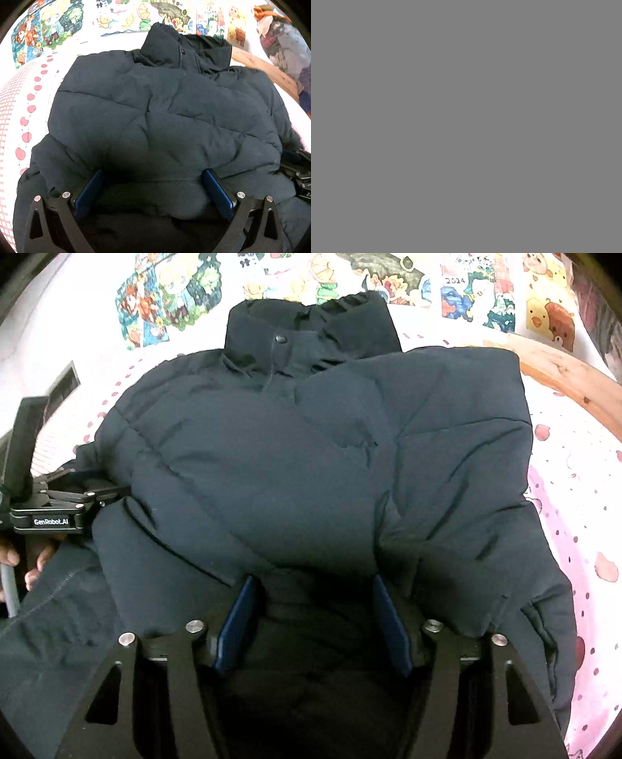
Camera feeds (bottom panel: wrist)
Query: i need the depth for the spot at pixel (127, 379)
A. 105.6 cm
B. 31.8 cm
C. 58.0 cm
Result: B
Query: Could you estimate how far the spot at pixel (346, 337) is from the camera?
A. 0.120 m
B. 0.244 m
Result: B
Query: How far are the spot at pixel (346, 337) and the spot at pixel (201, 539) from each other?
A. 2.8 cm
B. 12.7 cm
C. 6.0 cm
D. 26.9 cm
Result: D
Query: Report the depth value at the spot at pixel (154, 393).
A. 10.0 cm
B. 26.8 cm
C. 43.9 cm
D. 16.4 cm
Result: B
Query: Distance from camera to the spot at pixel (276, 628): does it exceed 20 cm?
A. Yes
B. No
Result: B
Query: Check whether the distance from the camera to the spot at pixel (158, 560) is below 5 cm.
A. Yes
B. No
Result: B
